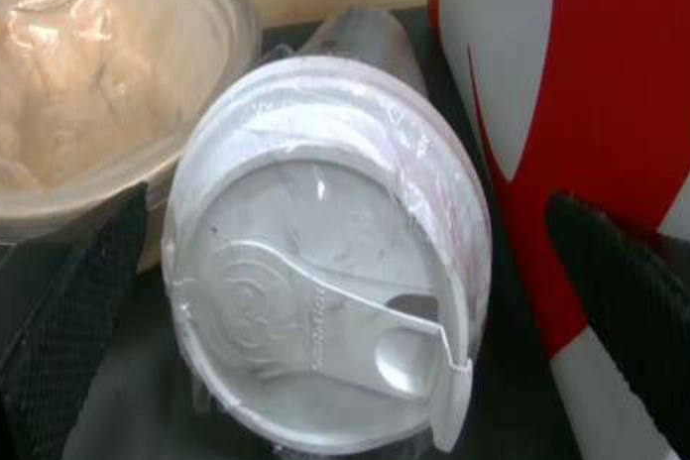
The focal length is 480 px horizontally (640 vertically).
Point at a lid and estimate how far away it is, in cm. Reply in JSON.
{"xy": [322, 258], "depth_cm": 10.9}
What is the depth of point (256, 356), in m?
0.120
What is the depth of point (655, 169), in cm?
9.3
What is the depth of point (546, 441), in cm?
14.5
